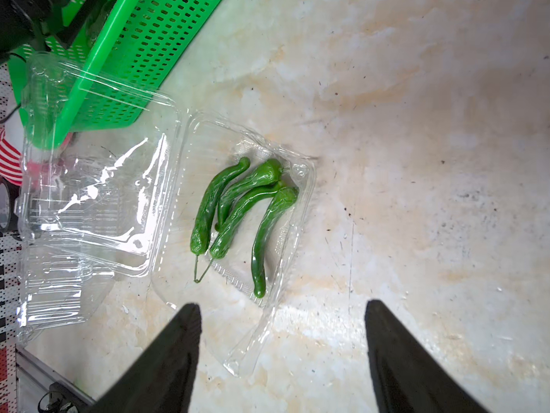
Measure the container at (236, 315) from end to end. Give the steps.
True size ≈ 22.4 cm
Opposite edges: (202, 337), (256, 133)
Apparent size = √((256 - 202)² + (337 - 133)²) = 211 px
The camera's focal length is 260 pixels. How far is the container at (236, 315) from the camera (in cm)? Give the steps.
Depth = focal length · true size / apparent size = 260 · 22.4 / 211 = 27.6 cm
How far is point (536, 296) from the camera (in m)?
0.157
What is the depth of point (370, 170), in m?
0.206
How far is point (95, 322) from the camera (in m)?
0.419
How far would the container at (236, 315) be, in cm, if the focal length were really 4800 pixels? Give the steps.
Depth = focal length · true size / apparent size = 4800 · 22.4 / 211 = 509.6 cm
